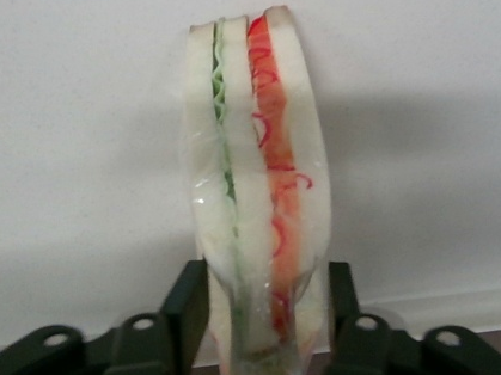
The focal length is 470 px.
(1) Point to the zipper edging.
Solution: I don't see any zipper edging in this image.
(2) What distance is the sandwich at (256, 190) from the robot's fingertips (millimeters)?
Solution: 39 millimetres
